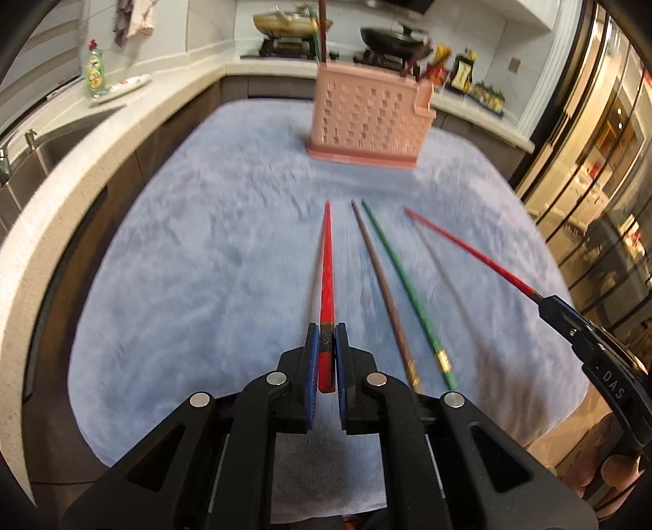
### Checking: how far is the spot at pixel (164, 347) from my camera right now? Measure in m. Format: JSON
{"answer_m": 0.170}

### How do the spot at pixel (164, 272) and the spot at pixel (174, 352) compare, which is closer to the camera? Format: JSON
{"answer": "spot at pixel (174, 352)"}

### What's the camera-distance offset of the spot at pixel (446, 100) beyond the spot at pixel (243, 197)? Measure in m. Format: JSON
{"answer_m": 0.411}

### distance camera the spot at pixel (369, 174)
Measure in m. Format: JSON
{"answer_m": 0.352}

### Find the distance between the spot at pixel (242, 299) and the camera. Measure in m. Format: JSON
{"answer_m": 0.210}

